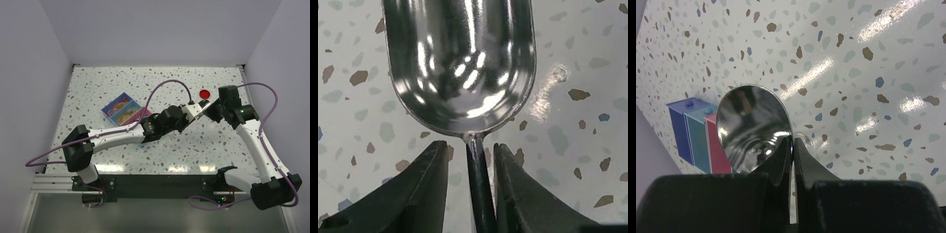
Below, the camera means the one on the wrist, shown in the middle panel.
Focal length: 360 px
Which is the far one, the shiny metal scoop located at column 456, row 23 or the spot at pixel column 596, row 140? Answer in a sentence.
Looking at the shiny metal scoop located at column 456, row 23 and the spot at pixel column 596, row 140, the one further back is the spot at pixel column 596, row 140.
Quick check: how far is the shiny metal scoop located at column 456, row 23 from the spot at pixel column 390, row 219? Answer in a sentence.
The straight-line distance between the shiny metal scoop located at column 456, row 23 and the spot at pixel column 390, row 219 is 9.1 cm.
Give an estimate of the distance between the spot at pixel column 453, row 104 and the spot at pixel column 486, row 38. Answer in a sentence.
The distance of the spot at pixel column 453, row 104 from the spot at pixel column 486, row 38 is about 3.0 cm.
Which one's further back, the spot at pixel column 583, row 24 or the spot at pixel column 438, row 170? Answer in a sentence.
From the camera's viewpoint, the farther of the spot at pixel column 583, row 24 and the spot at pixel column 438, row 170 is the spot at pixel column 583, row 24.
Which is nearer to the camera, would you say: the spot at pixel column 486, row 38 or the spot at pixel column 390, row 219? Answer in a sentence.
Weighing the spot at pixel column 486, row 38 against the spot at pixel column 390, row 219 for camera distance, the nearer is the spot at pixel column 390, row 219.
At what distance from the camera does the spot at pixel column 387, row 111 appear? Answer in a sentence.
The spot at pixel column 387, row 111 is at a depth of 36.7 cm.
What is the Euclidean distance between the spot at pixel column 387, row 111 and the spot at pixel column 583, row 24? Answer in a sentence.
The spot at pixel column 583, row 24 lies at a distance from the spot at pixel column 387, row 111 of about 21.5 cm.
